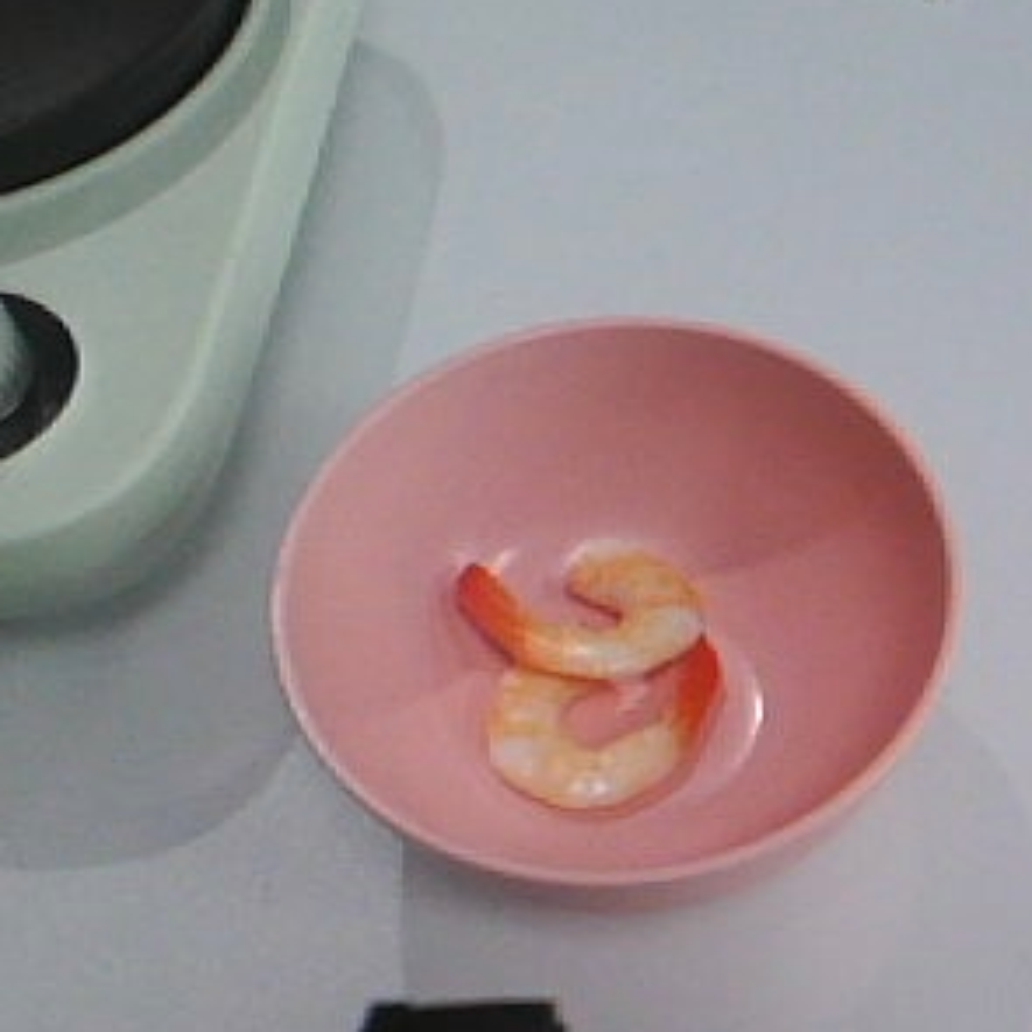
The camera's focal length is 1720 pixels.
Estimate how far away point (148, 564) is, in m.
0.376
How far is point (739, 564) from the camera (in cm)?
39.0
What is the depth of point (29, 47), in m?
0.420
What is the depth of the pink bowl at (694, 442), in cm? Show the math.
Physical size ~ 13.2 cm
Edges: (307, 499), (927, 706)
Size in the image = sqrt((927 - 307)**2 + (706 - 499)**2) = 654 px
Distance = focal length * physical size / size in the image = 1720 * 13.2 / 654 = 34.7 cm
